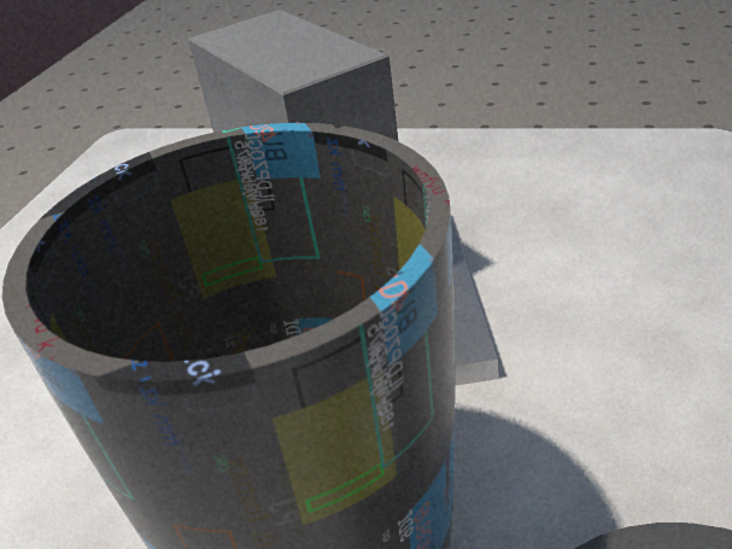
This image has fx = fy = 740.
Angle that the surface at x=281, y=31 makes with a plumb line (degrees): 90
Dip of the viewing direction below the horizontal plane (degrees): 37
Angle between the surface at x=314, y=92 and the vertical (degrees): 0
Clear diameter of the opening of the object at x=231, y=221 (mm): 94
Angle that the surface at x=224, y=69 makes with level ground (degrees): 89
